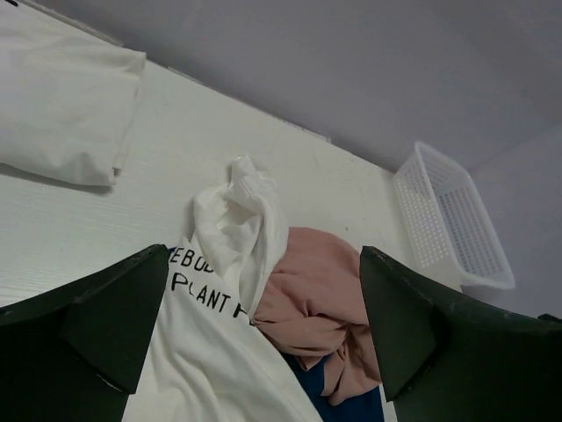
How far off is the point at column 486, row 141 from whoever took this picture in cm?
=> ~85.7 centimeters
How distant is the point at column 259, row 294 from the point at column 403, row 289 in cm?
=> ~32.5 centimeters
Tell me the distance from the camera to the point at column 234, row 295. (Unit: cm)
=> ~38.8 centimeters
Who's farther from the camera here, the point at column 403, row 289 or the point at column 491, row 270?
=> The point at column 491, row 270
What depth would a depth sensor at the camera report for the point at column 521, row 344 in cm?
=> ~5.0 centimeters
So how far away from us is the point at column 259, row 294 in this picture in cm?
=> ~40.9 centimeters
